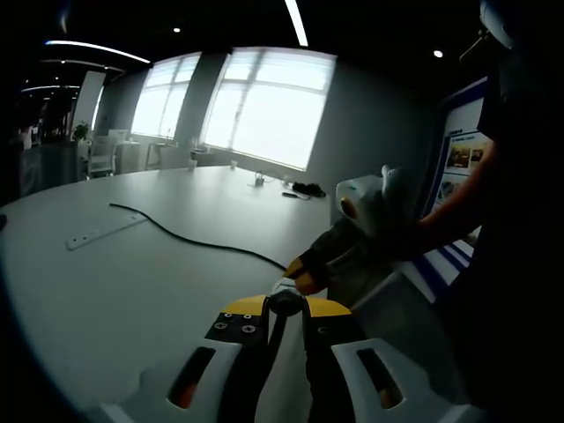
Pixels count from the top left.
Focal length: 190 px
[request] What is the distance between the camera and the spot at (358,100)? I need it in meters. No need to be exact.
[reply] 1.93 meters
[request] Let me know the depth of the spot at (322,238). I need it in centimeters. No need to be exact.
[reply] 25 centimeters
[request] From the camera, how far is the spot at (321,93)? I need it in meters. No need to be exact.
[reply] 2.11 meters
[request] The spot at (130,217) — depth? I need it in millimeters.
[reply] 449 millimeters
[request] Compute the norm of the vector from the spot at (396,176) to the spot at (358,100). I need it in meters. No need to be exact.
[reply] 2.39 meters
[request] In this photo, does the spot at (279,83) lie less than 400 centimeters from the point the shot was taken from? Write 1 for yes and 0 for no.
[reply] 1
